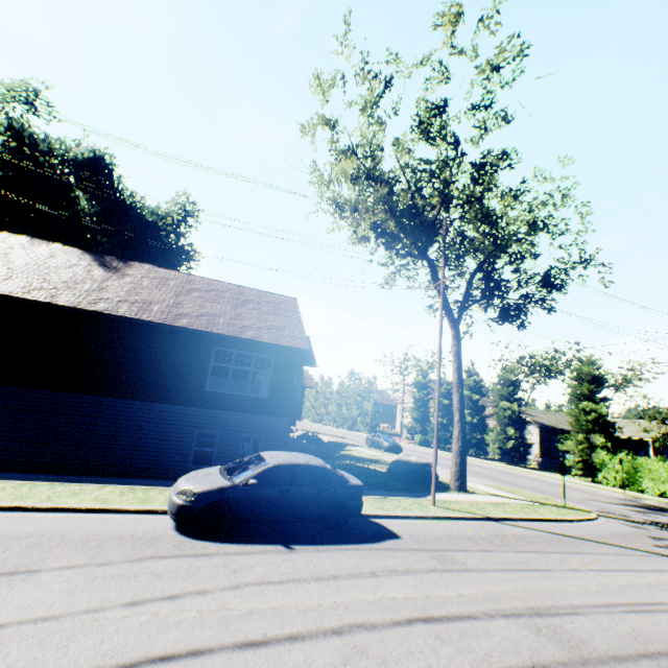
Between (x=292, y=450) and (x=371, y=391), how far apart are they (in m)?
38.2

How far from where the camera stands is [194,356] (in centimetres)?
1538

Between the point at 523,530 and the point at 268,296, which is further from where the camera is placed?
the point at 268,296

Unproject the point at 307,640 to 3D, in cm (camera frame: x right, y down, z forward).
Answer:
(-35, 398, 434)

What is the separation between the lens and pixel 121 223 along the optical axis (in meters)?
35.2

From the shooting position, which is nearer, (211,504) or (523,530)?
(211,504)

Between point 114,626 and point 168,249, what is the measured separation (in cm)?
3551

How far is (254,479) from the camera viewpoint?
7.93m

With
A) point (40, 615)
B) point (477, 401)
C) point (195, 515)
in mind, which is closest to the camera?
point (40, 615)

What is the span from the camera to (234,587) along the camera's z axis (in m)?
5.39

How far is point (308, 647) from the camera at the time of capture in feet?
13.8

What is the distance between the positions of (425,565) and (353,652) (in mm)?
3528

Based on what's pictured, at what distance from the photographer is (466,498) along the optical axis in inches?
567

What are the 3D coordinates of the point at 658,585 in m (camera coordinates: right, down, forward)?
(7.38, 5.72, 7.61)

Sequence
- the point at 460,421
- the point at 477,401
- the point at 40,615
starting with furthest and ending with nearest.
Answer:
1. the point at 477,401
2. the point at 460,421
3. the point at 40,615

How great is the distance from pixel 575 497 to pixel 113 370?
24.8 metres

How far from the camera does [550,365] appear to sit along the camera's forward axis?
6103 cm

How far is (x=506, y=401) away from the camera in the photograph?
3719 cm

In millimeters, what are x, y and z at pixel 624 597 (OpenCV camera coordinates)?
(5871, 5323, 6746)

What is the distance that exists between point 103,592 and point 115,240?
134 ft

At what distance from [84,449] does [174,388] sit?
12.9 ft

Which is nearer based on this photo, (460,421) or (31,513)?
(31,513)

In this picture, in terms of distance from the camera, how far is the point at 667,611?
20.9 ft
